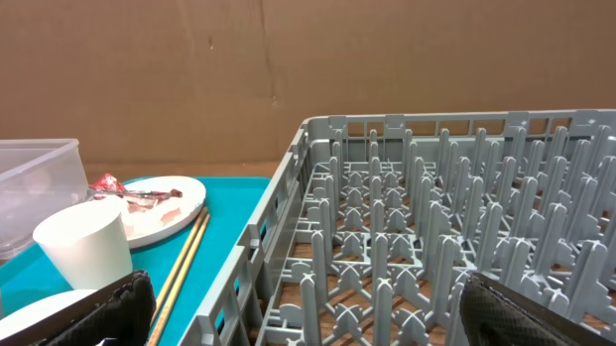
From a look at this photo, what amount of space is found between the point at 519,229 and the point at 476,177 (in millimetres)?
86

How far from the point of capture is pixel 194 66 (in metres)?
0.59

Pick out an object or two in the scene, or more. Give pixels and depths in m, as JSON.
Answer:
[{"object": "chopsticks", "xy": [184, 256], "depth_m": 0.391}]

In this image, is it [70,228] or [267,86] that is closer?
[70,228]

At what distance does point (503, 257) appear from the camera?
12.59 inches

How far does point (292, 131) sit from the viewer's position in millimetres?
626

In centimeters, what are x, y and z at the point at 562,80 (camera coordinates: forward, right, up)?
(51.9, 41.4, 15.0)

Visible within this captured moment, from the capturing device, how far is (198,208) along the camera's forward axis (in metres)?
0.46

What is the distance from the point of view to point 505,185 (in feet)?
1.30

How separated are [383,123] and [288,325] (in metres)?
0.36

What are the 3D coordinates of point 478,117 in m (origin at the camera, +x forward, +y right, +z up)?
(0.506, 0.269, 0.088)

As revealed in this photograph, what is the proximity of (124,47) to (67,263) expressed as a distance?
45.1 centimetres

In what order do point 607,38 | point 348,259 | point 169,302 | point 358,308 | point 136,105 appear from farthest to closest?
point 136,105
point 607,38
point 348,259
point 169,302
point 358,308

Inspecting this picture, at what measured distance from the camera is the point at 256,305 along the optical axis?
0.27m

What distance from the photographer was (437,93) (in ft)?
1.82

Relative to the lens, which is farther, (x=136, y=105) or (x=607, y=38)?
(x=136, y=105)

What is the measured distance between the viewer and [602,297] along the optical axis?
254 mm

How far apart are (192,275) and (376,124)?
36.1 cm
